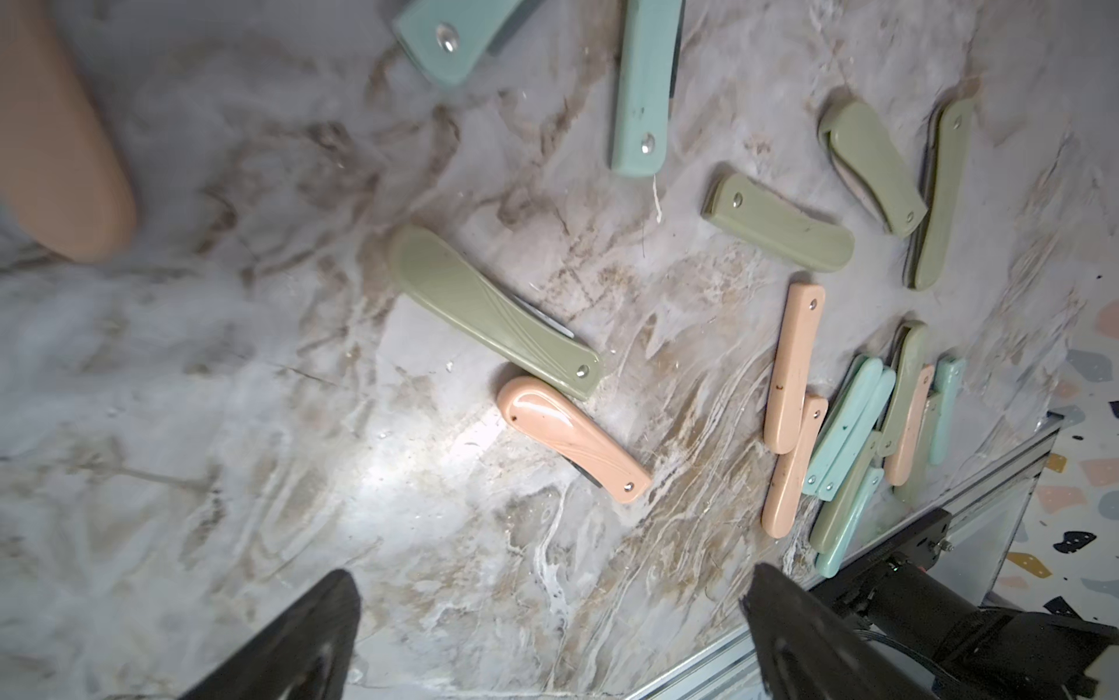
true length of the sage green knife at [485, 310] (inches): 3.9
estimated width of the sage green knife at [485, 310] (inches): 0.8
farther from camera (the pink knife at [569, 446] vs the sage green knife at [485, 310]): pink knife
